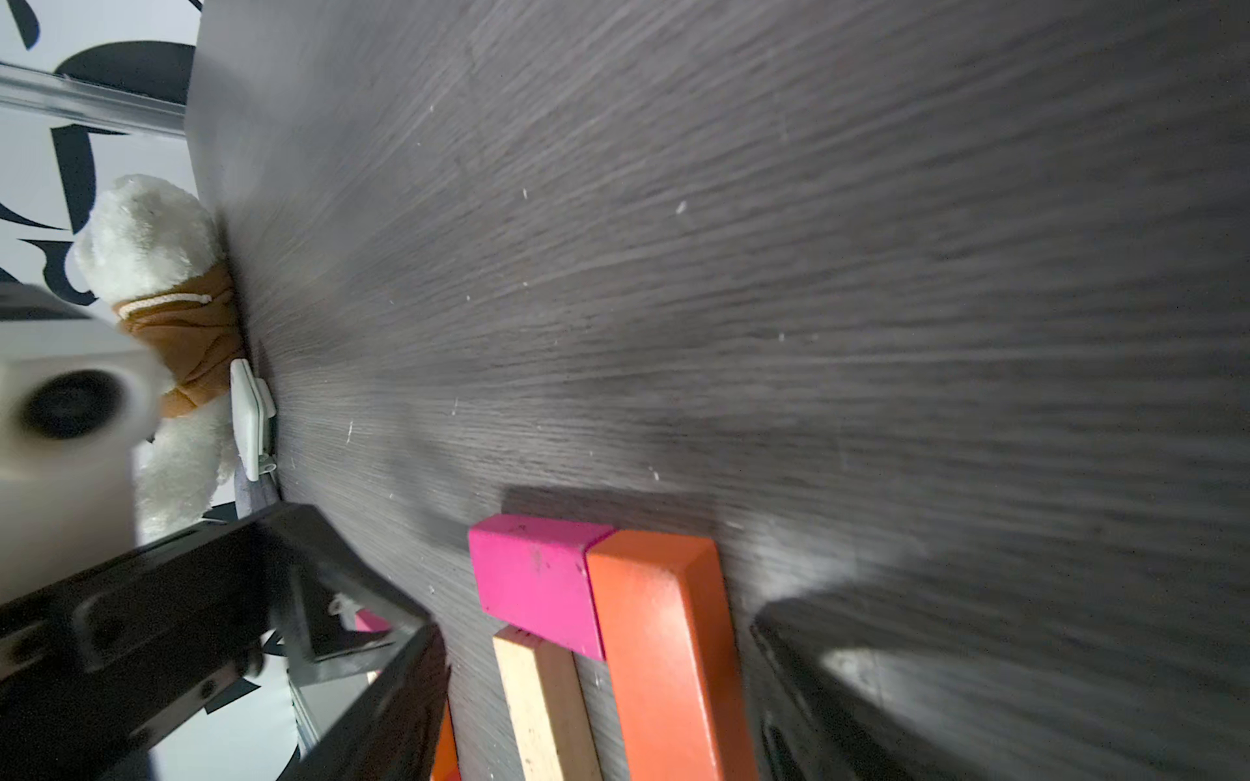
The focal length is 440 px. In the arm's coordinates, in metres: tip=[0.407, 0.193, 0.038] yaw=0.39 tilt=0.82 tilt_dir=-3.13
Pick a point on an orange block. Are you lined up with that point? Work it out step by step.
Orange block: at (670, 649)
Spot straight below the gripper: (628, 626)
Error right in the picture ≈ 0.011 m
Error up in the picture ≈ 0.001 m
Picture right, in the arm's axes = (cos(yaw), sin(yaw)) = (cos(0.39), sin(0.39)) = (0.925, 0.380)
Picture up, in the arm's axes = (-sin(yaw), cos(yaw)) = (-0.380, 0.925)
Move = error right * picture right + error up * picture up = 0.011 * (0.925, 0.380) + 0.001 * (-0.380, 0.925) = (0.010, 0.005) m
New position = tip + move = (0.407, 0.193) + (0.010, 0.005) = (0.417, 0.198) m
Distance to move = sqrt(0.010^2 + 0.005^2) = 0.011 m
Lined up (within 0.02 m)? 0.011 < 0.02, so yes
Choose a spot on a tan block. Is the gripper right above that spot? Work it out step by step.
Tan block: at (542, 710)
Spot straight below the gripper: (628, 626)
Error right in the picture ≈ -0.035 m
Error up in the picture ≈ -0.046 m
Picture right, in the arm's axes = (cos(yaw), sin(yaw)) = (cos(0.39), sin(0.39)) = (0.925, 0.380)
Picture up, in the arm's axes = (-sin(yaw), cos(yaw)) = (-0.380, 0.925)
Move = error right * picture right + error up * picture up = -0.035 * (0.925, 0.380) + (-0.046) * (-0.380, 0.925) = (-0.015, -0.056) m
New position = tip + move = (0.407, 0.193) + (-0.015, -0.056) = (0.392, 0.137) m
Distance to move = sqrt((-0.015)^2 + (-0.056)^2) = 0.058 m
Lined up (within 0.02 m)? 0.058 >= 0.02, so no
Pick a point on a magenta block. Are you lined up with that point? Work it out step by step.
Magenta block: at (535, 575)
Spot straight below the gripper: (628, 626)
Error right in the picture ≈ -0.035 m
Error up in the picture ≈ -0.003 m
Picture right, in the arm's axes = (cos(yaw), sin(yaw)) = (cos(0.39), sin(0.39)) = (0.925, 0.380)
Picture up, in the arm's axes = (-sin(yaw), cos(yaw)) = (-0.380, 0.925)
Move = error right * picture right + error up * picture up = -0.035 * (0.925, 0.380) + (-0.003) * (-0.380, 0.925) = (-0.031, -0.016) m
New position = tip + move = (0.407, 0.193) + (-0.031, -0.016) = (0.376, 0.177) m
Distance to move = sqrt((-0.031)^2 + (-0.016)^2) = 0.035 m
Lined up (within 0.02 m)? 0.035 >= 0.02, so no
